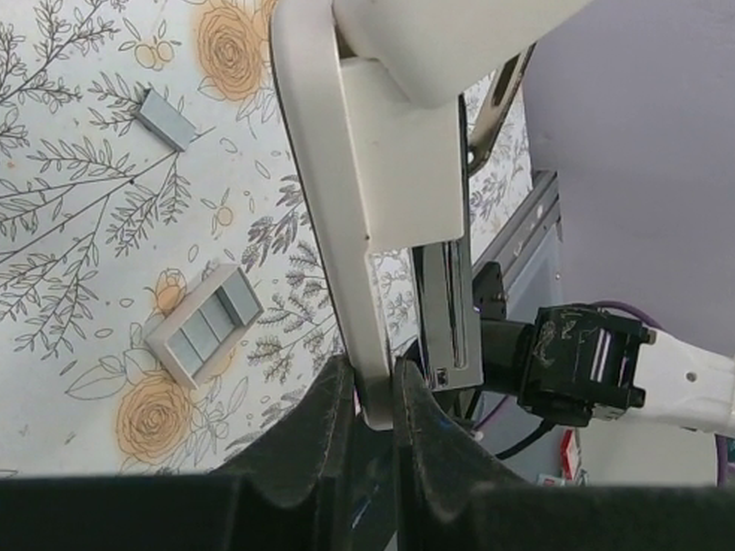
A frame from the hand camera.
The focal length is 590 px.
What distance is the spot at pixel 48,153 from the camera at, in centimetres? 21 centimetres
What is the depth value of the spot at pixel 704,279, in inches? 26 inches
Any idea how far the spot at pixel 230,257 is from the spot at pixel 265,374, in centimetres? 7 centimetres
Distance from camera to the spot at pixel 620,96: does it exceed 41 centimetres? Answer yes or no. Yes
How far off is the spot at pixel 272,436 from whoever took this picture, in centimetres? 9 centimetres
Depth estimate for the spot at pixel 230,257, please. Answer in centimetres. 29 centimetres
